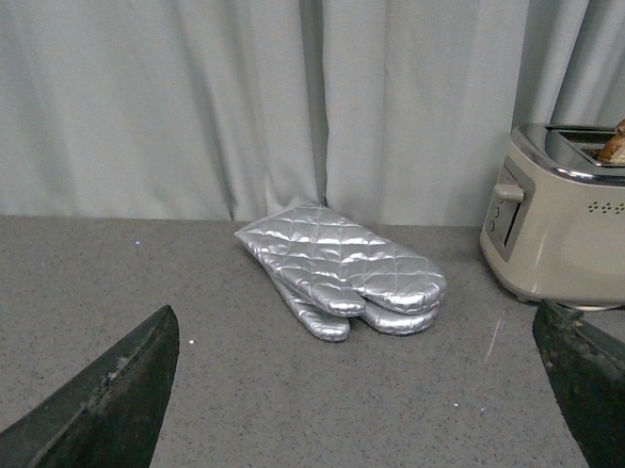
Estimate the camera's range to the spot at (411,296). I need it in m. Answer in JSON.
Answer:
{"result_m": 0.476}
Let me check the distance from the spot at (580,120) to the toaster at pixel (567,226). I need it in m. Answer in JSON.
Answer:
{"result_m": 0.228}
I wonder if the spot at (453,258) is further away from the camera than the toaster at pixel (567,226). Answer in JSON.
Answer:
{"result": true}
